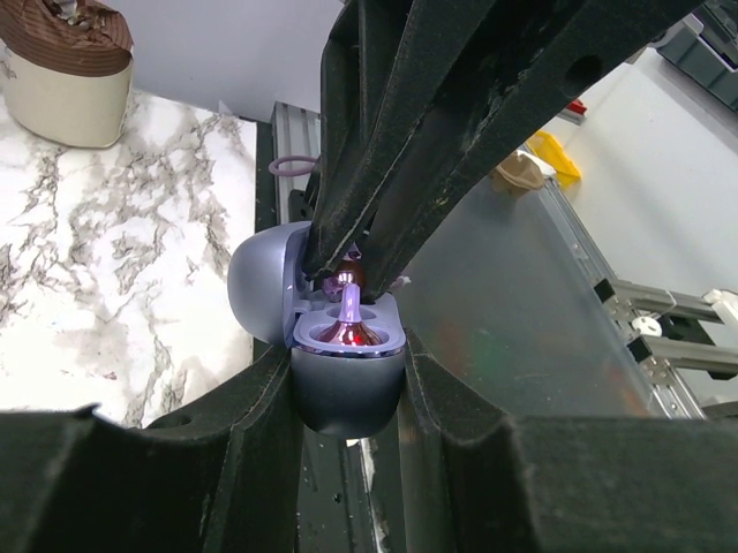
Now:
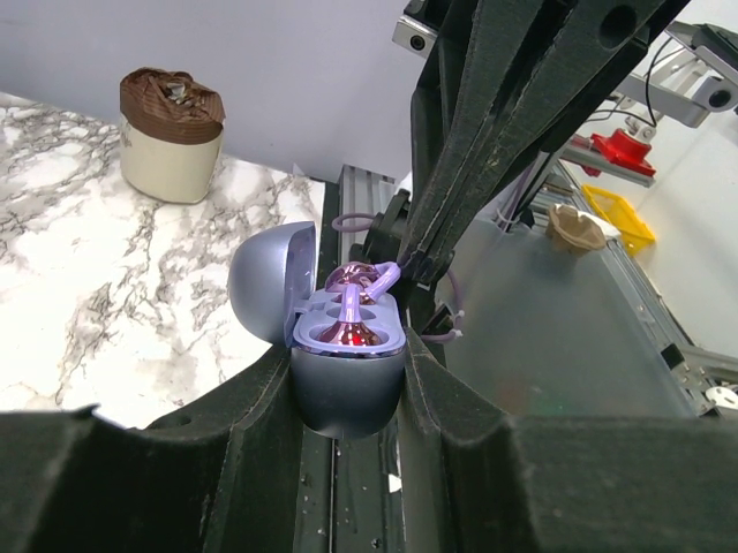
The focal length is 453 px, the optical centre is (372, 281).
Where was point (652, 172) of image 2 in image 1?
[583, 109]
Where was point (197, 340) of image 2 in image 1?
[125, 305]
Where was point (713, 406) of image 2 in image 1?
[638, 334]
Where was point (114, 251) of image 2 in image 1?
[12, 208]
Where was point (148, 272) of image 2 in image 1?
[56, 230]
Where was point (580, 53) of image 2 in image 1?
moved
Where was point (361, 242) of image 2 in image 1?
[302, 188]
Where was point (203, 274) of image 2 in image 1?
[125, 230]
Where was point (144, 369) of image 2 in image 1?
[65, 341]
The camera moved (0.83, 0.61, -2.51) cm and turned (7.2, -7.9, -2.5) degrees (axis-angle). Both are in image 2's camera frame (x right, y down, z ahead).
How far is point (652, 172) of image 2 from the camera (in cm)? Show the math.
Same point in image 1: (583, 109)
Lens distortion: small
Without the rotation = (583, 109) rotated by (-7.2, 7.9, 2.5) degrees = (661, 172)
Parallax in x = 661 - 652 = 9 px, too small to triangulate
Depth by eye ≈ 128.9 cm
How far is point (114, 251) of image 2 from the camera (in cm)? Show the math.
Same point in image 1: (12, 208)
Lens distortion: small
Without the rotation = (12, 208) rotated by (-7.2, 7.9, 2.5) degrees = (110, 257)
Parallax in y = 257 - 251 = 6 px, too small to triangulate
Depth by eye ≈ 47.5 cm
